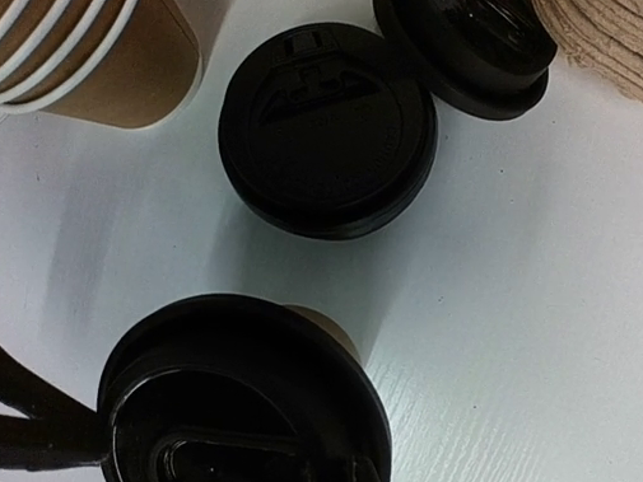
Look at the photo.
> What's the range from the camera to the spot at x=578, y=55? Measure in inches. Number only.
6
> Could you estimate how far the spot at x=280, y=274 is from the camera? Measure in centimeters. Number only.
21
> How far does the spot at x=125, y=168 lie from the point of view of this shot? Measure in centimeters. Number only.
22
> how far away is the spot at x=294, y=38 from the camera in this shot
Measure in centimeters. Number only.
17
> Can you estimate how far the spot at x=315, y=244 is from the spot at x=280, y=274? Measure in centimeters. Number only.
2
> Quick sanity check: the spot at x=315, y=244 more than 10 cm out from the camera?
yes
